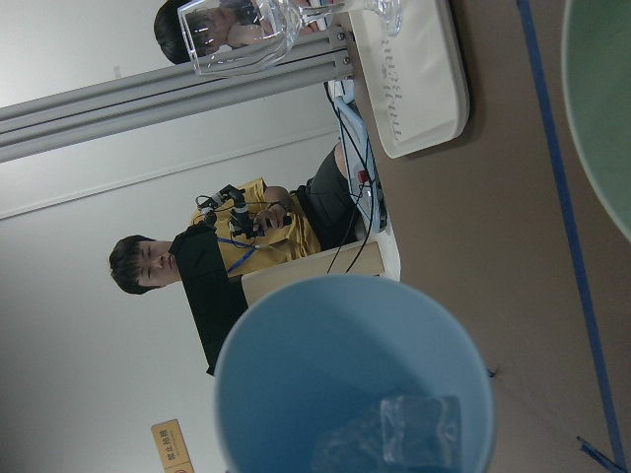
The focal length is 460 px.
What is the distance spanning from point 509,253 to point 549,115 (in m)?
0.124

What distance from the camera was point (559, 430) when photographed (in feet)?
1.164

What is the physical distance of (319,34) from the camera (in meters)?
0.611

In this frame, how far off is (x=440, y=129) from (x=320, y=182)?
112.7 cm

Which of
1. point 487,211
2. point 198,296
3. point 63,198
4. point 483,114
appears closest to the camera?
point 483,114

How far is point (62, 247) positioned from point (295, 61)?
2141 millimetres

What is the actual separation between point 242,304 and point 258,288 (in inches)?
2.44

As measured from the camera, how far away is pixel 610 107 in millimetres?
161

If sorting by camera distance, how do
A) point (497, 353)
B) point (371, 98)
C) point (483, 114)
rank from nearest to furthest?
point (483, 114), point (497, 353), point (371, 98)

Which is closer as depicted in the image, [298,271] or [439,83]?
[439,83]

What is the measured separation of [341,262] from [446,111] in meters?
0.903

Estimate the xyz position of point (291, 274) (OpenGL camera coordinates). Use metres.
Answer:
(-0.068, -0.098, -1.266)

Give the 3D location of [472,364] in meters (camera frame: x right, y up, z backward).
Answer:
(0.063, -0.051, -0.186)

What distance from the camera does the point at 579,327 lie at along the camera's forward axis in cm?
29.3

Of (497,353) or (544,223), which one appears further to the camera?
(497,353)

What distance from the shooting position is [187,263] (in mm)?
1214

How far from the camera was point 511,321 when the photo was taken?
385 millimetres

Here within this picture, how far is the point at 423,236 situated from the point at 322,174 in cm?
99.0

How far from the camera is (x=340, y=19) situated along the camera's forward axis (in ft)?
1.999

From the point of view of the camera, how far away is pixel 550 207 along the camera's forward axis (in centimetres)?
28.7

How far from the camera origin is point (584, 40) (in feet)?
0.516

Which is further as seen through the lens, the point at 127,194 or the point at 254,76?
the point at 127,194

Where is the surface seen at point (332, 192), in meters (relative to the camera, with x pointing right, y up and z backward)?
(0.054, 0.150, -1.478)
